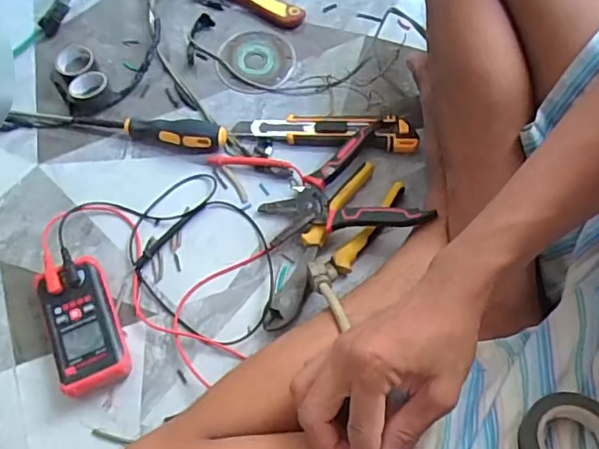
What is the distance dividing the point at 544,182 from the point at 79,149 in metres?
0.473

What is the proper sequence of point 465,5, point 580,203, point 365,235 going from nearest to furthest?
point 580,203
point 465,5
point 365,235

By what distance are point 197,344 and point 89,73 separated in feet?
1.091

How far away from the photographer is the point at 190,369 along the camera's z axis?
1.632 feet

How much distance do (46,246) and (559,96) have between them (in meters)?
0.482

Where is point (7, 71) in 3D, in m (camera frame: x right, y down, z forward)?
(-0.335, -0.176, 0.631)

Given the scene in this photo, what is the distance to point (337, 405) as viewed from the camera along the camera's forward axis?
32.9cm

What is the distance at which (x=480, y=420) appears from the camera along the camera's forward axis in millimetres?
356

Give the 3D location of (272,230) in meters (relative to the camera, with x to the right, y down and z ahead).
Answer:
(-0.028, 0.006, 0.556)

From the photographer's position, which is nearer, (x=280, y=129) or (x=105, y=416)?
(x=105, y=416)

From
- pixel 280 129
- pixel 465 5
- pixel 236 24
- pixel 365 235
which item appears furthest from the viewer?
pixel 236 24

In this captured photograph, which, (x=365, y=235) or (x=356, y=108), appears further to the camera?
(x=356, y=108)

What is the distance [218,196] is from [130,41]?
23.6 cm

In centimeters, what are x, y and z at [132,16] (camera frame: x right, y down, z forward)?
(-20.3, -25.4, 66.9)

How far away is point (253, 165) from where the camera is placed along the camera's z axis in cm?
57.8

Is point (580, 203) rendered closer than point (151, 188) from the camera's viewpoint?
Yes

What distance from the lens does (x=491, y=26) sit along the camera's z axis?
1.444ft

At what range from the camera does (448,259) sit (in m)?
0.357

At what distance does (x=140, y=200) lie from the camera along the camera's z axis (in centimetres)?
57.4

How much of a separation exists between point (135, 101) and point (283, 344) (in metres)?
0.352

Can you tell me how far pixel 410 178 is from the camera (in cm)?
57.5

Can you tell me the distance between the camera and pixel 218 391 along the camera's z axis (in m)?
0.401

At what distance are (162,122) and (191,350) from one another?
24.2 centimetres
